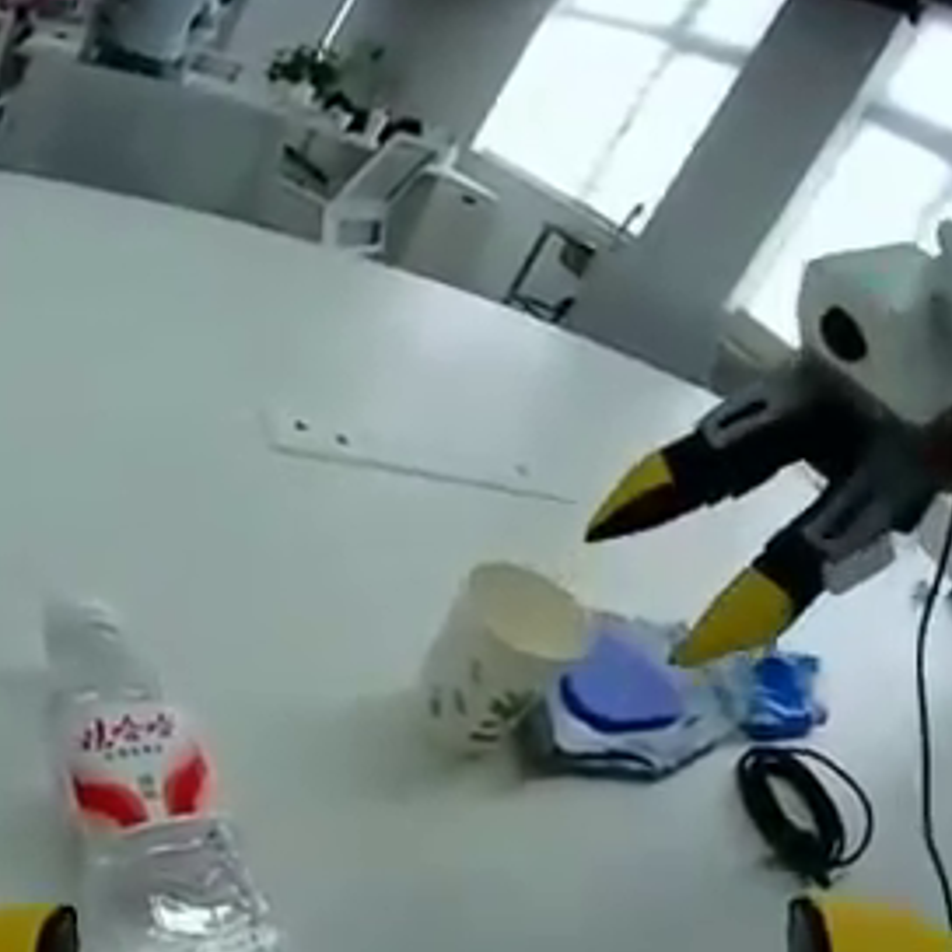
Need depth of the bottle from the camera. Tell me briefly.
I'd estimate 20.2 cm.
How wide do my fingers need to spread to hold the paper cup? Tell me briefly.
5.7 cm
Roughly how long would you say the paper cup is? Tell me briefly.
My estimate is 9.6 cm.
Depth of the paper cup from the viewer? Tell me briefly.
Estimated at 33.2 cm.
